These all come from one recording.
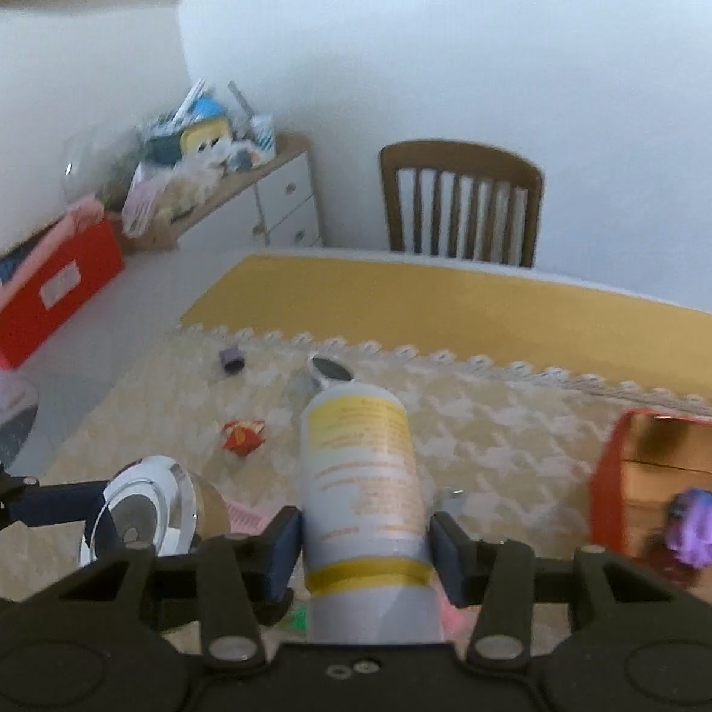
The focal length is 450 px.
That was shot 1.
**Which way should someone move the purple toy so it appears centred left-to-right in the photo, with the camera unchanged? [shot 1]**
left

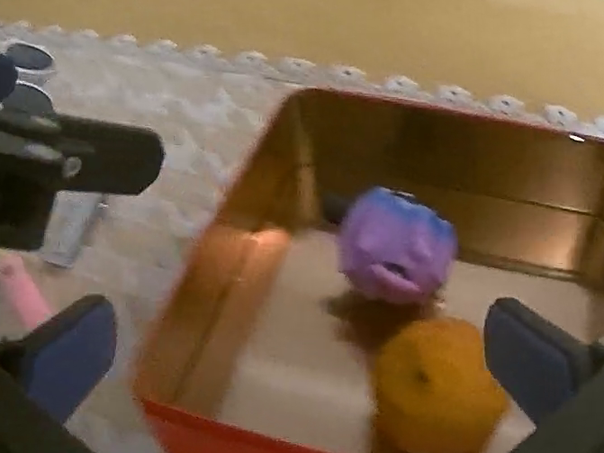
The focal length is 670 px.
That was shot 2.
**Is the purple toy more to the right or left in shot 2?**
right

